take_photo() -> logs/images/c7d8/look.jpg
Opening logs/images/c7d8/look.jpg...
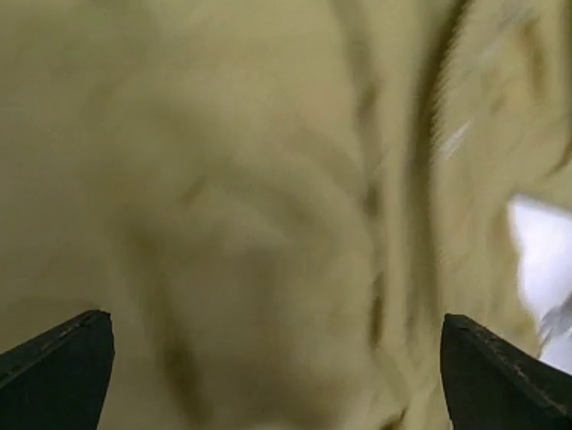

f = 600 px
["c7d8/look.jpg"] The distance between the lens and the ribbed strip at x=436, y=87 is 22 centimetres.
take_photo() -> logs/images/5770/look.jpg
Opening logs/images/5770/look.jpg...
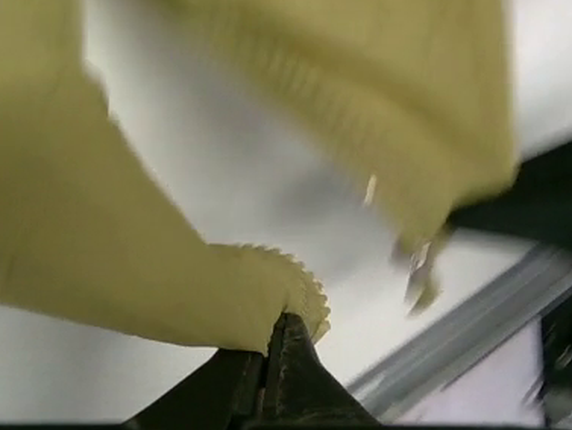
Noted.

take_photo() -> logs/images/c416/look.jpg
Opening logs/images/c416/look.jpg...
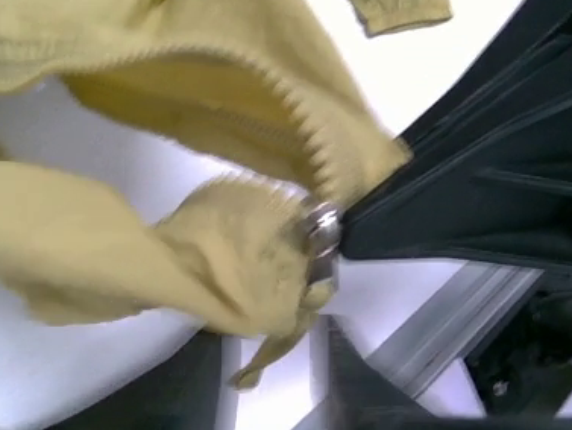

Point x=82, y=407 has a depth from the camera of 29 centimetres.
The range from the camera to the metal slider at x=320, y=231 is 14 centimetres.
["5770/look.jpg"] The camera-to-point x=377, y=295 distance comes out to 33 centimetres.
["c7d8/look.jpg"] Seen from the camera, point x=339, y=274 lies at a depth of 25 centimetres.
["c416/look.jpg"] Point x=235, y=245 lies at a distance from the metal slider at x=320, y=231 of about 2 centimetres.
